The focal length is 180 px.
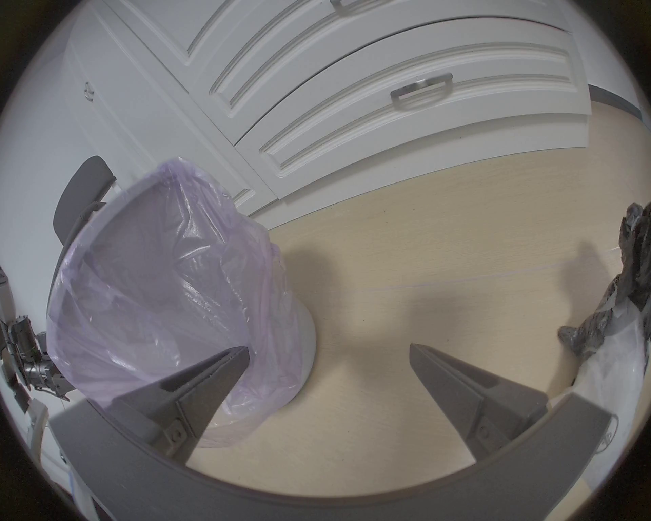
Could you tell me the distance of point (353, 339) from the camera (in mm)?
198

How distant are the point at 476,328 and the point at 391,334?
8.9 centimetres

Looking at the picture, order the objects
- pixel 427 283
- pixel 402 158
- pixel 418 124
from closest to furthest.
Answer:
pixel 427 283, pixel 418 124, pixel 402 158

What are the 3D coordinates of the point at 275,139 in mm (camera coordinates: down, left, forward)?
(-259, 107, 321)

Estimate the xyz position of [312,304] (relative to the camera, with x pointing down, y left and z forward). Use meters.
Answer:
(0.068, 0.022, 0.270)

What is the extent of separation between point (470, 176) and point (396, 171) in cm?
14.5

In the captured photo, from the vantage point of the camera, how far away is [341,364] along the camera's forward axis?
18.4 centimetres

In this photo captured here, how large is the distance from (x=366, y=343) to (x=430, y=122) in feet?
1.172

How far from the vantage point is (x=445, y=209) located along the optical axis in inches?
9.27

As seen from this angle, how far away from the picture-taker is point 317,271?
12.34 inches

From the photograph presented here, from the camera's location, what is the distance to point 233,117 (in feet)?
0.940

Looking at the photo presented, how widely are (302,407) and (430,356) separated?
17.9cm

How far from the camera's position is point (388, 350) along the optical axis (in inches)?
6.63

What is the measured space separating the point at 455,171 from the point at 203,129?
576 mm

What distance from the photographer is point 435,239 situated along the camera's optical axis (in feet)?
0.712

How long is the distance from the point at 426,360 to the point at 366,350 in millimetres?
121

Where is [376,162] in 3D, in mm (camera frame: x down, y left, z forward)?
(-197, -103, 318)

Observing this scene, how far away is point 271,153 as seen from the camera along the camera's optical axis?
0.351 meters

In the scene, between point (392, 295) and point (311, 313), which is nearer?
point (392, 295)

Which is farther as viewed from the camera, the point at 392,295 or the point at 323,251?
the point at 323,251

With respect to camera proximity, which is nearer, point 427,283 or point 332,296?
point 427,283

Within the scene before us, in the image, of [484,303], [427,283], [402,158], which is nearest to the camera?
[484,303]

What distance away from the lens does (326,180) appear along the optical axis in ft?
1.258
